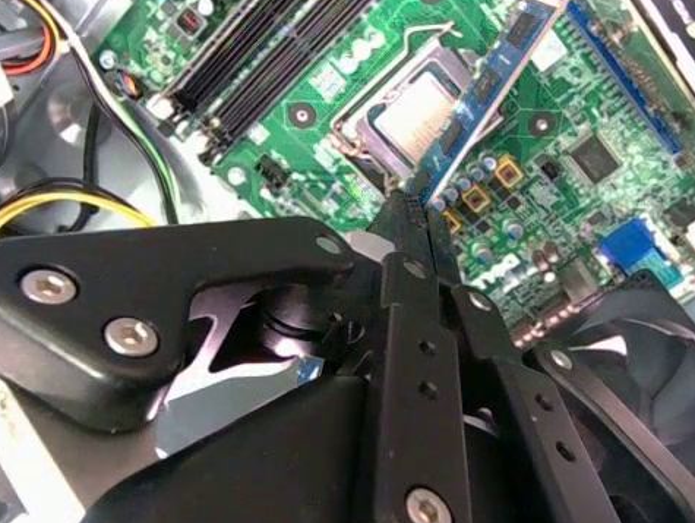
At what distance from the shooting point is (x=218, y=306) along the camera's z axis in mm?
95

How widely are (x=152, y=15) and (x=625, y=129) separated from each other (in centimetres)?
20.9

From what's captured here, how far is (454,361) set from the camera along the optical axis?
9.5cm

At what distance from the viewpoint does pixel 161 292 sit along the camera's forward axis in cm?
8.3

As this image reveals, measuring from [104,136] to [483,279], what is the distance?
198 millimetres

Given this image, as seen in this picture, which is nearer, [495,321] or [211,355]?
[211,355]

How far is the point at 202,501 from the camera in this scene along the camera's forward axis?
0.204 feet

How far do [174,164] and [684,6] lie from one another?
0.714 ft

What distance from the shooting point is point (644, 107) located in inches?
9.47

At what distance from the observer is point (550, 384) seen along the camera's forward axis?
0.336ft

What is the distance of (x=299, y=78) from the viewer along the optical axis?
0.251 metres

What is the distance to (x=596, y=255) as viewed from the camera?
0.923ft

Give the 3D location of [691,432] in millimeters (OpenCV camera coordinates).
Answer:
(106, 53, 174)

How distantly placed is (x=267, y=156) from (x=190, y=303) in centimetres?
19.2

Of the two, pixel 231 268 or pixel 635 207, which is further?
pixel 635 207

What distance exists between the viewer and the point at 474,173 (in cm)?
25.8

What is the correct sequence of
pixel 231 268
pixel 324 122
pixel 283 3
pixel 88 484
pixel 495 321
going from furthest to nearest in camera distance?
pixel 324 122, pixel 283 3, pixel 495 321, pixel 231 268, pixel 88 484

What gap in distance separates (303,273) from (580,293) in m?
0.218

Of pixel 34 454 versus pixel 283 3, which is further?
pixel 283 3

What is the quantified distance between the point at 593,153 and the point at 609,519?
0.701 feet

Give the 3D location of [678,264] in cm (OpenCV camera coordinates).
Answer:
(15.0, 0.1, 25.6)

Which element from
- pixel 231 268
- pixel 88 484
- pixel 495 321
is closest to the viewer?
pixel 88 484

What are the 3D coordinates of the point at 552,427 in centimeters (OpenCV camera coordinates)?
(3.2, 2.6, 9.0)
